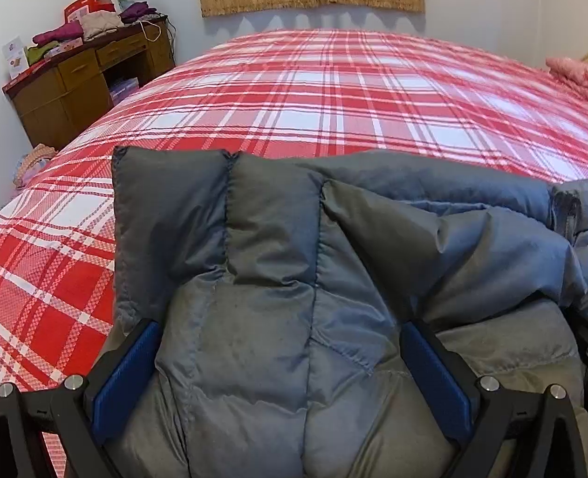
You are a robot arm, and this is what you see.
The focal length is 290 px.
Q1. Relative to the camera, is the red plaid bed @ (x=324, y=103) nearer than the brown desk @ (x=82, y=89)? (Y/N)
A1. Y.

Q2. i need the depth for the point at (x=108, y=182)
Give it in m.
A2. 0.224 m.

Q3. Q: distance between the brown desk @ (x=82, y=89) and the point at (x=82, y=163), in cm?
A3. 135.5 cm.

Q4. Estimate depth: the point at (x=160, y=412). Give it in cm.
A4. 7.2 cm.

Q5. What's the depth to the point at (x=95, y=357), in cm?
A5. 11.6 cm.

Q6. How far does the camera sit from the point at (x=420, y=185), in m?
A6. 0.103 m.

